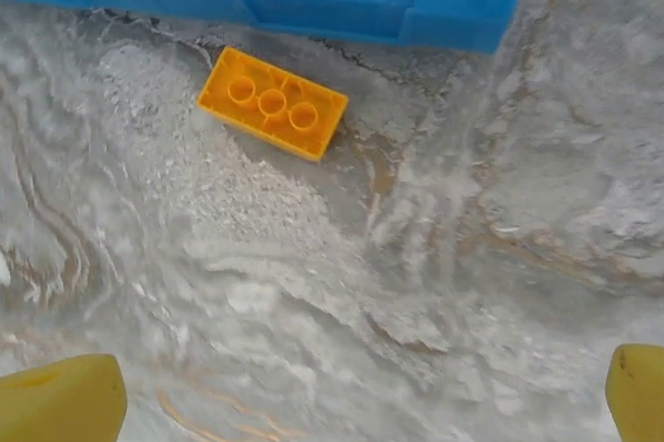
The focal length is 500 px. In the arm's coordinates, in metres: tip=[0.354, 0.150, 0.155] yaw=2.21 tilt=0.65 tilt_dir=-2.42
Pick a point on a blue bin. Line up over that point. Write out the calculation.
Blue bin: at (322, 8)
Spot straight below the gripper: (384, 321)
Error right in the image ~ -0.020 m
Error up in the image ~ 0.129 m
Image right, in the arm's axes = (cos(yaw), sin(yaw)) = (cos(2.21), sin(2.21)) = (-0.597, 0.803)
Image up, in the arm's axes = (-sin(yaw), cos(yaw)) = (-0.803, -0.597)
Move = error right * image right + error up * image up = -0.020 * (-0.597, 0.803) + 0.129 * (-0.803, -0.597) = (-0.092, -0.093) m
New position = tip + move = (0.354, 0.150) + (-0.092, -0.093) = (0.262, 0.057) m
Distance to move = sqrt((-0.092)**2 + (-0.093)**2) = 0.131 m
Lined up before moving (within 0.02 m)? 0.131 >= 0.02, so no
